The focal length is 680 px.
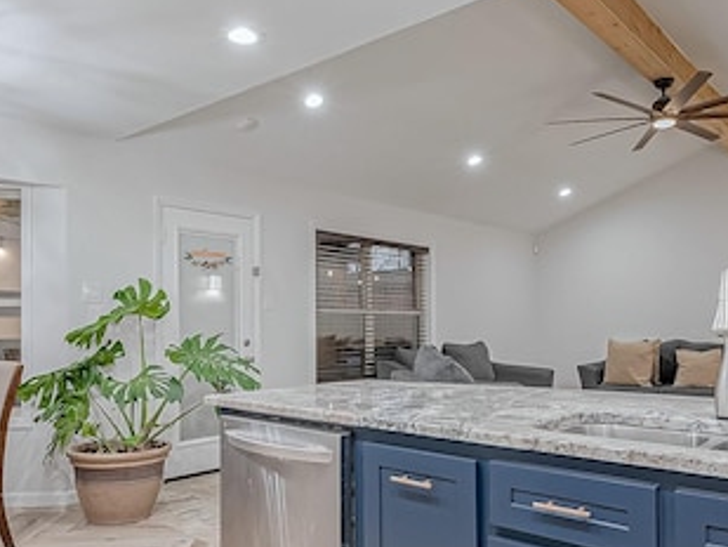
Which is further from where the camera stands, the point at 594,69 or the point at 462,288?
the point at 462,288

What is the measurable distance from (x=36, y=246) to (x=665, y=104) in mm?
4287

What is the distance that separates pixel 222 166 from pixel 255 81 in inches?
71.5

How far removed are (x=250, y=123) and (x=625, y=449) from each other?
3872 millimetres

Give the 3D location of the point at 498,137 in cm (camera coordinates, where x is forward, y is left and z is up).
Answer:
(591, -114, 113)

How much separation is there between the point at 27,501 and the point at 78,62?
2.69 meters

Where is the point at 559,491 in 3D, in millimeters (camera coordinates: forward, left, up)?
(1540, -450, -505)

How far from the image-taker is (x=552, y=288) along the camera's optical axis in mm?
8731

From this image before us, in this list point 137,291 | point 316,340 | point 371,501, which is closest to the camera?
point 371,501

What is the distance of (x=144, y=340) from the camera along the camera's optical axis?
4611mm

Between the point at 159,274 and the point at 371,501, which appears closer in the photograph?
the point at 371,501

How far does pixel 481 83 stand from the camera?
194 inches

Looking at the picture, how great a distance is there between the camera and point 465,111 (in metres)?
5.28

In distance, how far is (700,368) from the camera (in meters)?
6.42

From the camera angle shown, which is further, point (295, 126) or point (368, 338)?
point (368, 338)

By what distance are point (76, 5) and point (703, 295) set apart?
7.09 m

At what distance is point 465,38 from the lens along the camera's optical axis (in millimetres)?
4331

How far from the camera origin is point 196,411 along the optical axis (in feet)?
16.4

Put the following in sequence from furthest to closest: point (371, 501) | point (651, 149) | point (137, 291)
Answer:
point (651, 149), point (137, 291), point (371, 501)

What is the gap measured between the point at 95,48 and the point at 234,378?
195 cm

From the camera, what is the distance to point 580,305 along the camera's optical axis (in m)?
8.50

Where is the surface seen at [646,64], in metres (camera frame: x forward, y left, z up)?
(4.80, -1.94, 1.41)

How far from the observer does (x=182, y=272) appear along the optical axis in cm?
496
